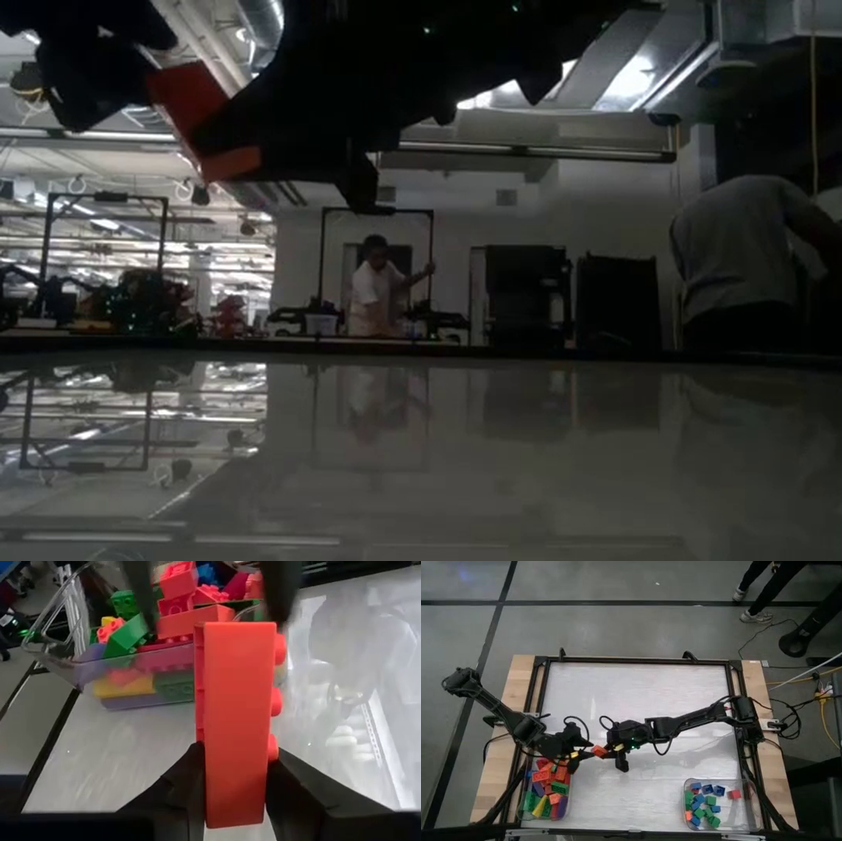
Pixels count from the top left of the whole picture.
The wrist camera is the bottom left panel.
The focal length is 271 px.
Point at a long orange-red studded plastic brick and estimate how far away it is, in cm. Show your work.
Position in the image: (233, 719)
Opposite edges: (238, 622), (238, 825)
Apparent size = 825 − 622 = 203 px
Real size ≈ 6.7 cm
Distance = focal length × real size ÷ apparent size = 271 × 6.7 ÷ 203 = 8.9 cm
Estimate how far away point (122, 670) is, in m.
0.26
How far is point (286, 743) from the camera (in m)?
0.23
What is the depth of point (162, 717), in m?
0.30
